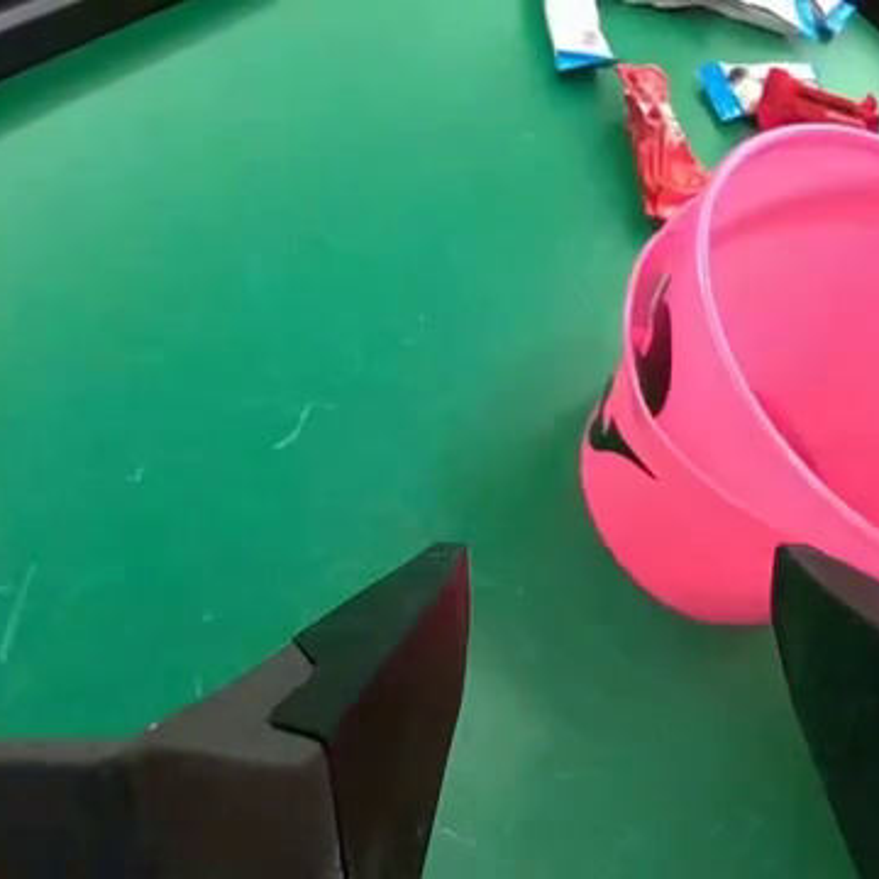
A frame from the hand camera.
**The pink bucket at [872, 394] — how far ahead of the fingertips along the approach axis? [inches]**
Looks like 7.9in.

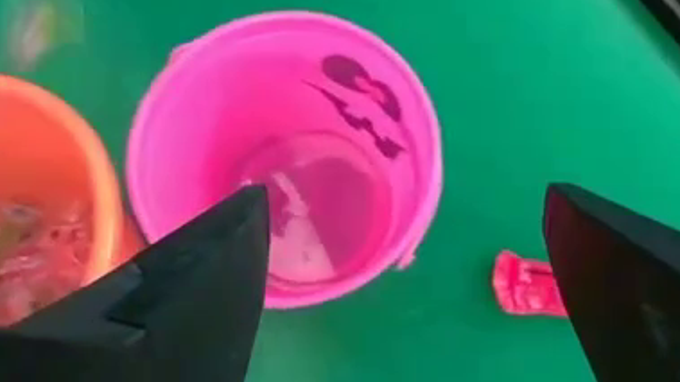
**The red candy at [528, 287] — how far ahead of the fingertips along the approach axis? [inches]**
Looks like 7.4in.

